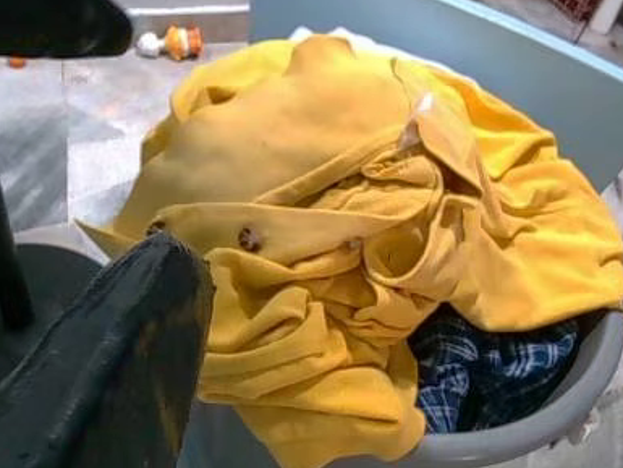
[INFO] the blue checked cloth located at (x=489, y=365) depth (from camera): 401 millimetres.
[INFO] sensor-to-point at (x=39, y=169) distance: 1214 millimetres.
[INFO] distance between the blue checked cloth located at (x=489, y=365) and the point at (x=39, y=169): 1021 millimetres.
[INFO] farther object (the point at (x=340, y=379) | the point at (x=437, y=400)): The point at (x=437, y=400).
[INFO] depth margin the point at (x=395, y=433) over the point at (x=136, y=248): 211 millimetres.
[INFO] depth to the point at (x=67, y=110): 1332 millimetres.
